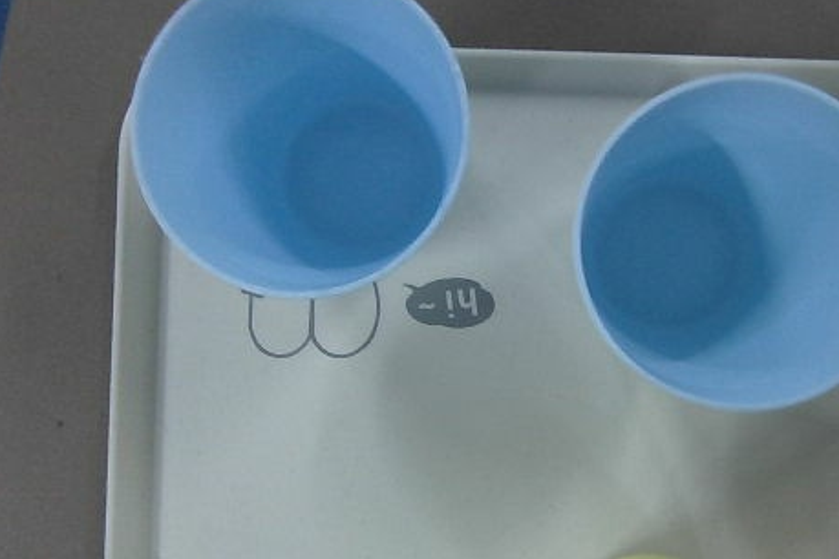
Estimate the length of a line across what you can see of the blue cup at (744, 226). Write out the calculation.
True size ≈ 7.6 cm
Endpoints: (744, 75), (744, 410)
Apparent size = 410 − 75 = 335 px
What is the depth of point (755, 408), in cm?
19.1
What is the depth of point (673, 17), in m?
0.28
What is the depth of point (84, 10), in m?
0.27
